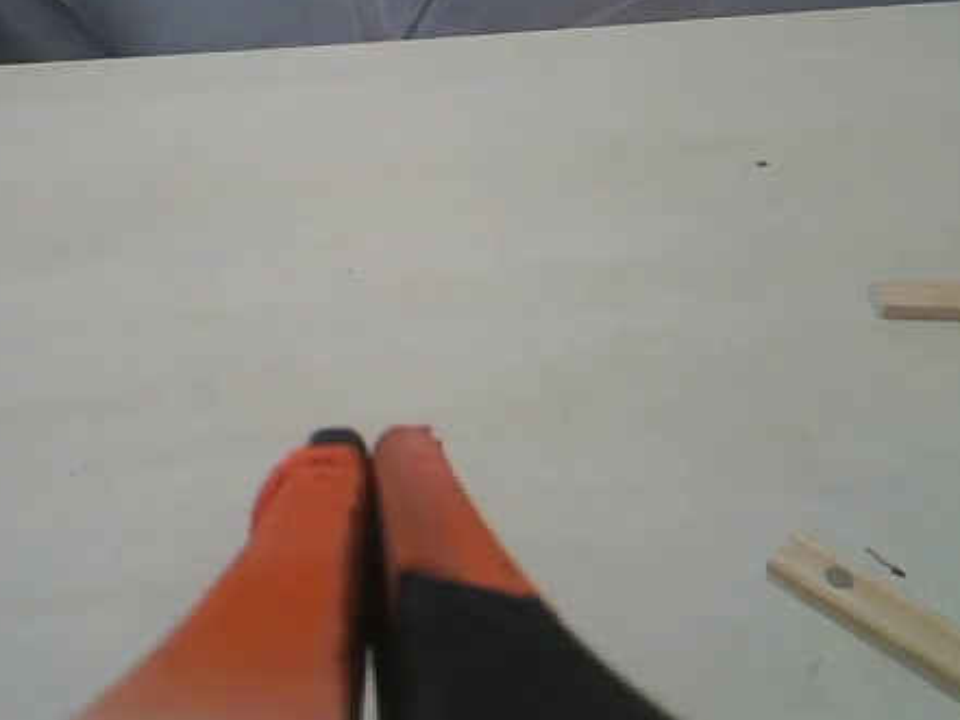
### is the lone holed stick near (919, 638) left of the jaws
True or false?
False

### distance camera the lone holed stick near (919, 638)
Approx. 30.8 cm

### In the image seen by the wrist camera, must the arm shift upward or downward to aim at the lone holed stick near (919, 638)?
Down

